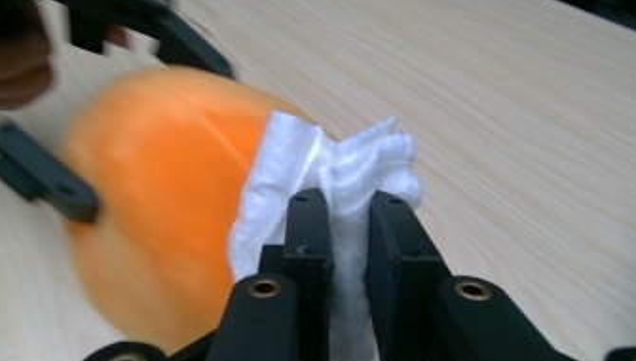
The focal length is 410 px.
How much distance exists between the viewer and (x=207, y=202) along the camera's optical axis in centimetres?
11.6

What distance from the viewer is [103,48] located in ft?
0.633

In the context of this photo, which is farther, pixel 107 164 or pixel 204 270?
pixel 107 164

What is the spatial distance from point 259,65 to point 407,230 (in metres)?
0.292

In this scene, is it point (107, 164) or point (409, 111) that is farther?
point (409, 111)

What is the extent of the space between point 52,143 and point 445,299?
29.2 cm

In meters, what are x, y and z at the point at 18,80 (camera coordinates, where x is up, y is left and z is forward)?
(0.045, 0.136, 0.183)

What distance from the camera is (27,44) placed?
0.177m

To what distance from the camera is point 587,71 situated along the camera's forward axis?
365 mm

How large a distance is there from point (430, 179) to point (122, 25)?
19.4 cm

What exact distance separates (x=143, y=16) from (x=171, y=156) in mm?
88

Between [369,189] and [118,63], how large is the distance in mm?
306

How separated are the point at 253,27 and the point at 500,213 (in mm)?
271

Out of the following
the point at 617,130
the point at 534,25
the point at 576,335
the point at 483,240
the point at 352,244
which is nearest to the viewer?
the point at 352,244

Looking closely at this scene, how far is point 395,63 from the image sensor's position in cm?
35.8

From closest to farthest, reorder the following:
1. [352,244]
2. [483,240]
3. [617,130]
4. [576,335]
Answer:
[352,244] < [576,335] < [483,240] < [617,130]

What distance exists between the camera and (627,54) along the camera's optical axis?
0.388 metres

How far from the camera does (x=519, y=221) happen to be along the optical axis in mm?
251

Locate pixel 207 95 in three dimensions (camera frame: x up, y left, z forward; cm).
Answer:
(2.7, 3.5, 13.2)

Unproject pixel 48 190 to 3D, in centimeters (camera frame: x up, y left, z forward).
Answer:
(-0.3, 8.5, 12.7)

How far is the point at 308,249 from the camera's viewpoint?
0.244 feet

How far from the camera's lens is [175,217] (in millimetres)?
115
